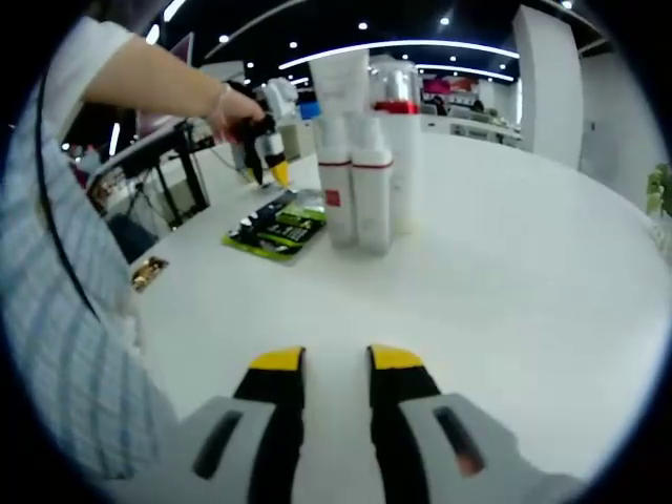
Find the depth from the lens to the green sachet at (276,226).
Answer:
Looks like 25.2 cm.
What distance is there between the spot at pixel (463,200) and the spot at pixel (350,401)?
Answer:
It's about 28.8 cm.
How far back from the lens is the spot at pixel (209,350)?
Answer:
I'd estimate 13.0 cm.
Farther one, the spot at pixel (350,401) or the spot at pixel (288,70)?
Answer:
It's the spot at pixel (288,70).
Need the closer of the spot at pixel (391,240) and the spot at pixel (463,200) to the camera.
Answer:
the spot at pixel (391,240)
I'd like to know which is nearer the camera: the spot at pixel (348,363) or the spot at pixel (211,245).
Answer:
Pretty sure it's the spot at pixel (348,363).
